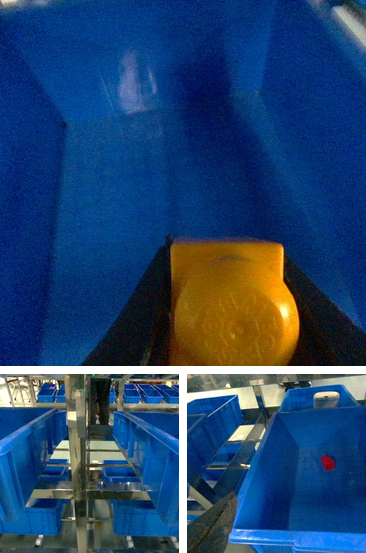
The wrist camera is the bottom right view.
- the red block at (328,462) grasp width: 5 cm
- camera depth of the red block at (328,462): 57 cm
